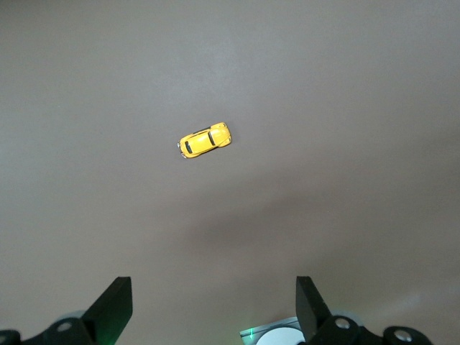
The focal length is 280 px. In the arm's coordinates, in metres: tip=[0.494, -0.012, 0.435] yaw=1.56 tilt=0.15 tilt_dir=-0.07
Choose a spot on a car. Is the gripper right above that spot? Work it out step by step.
Car: at (214, 136)
Going straight down, the gripper lands at: (228, 155)
Gap right in the picture ≈ -0.027 m
Gap up in the picture ≈ 0.042 m
Picture right, in the arm's axes = (cos(yaw), sin(yaw)) = (cos(1.56), sin(1.56)) = (0.011, 1.000)
Picture up, in the arm's axes = (-sin(yaw), cos(yaw)) = (-1.000, 0.011)
Move = gap right * picture right + gap up * picture up = -0.027 * (0.011, 1.000) + 0.042 * (-1.000, 0.011) = (-0.042, -0.027) m
New position = tip + move = (0.494, -0.012) + (-0.042, -0.027) = (0.452, -0.039) m
Distance to move = sqrt((-0.042)^2 + (-0.027)^2) = 0.050 m
Lined up (within 0.02 m)? 0.050 >= 0.02, so no
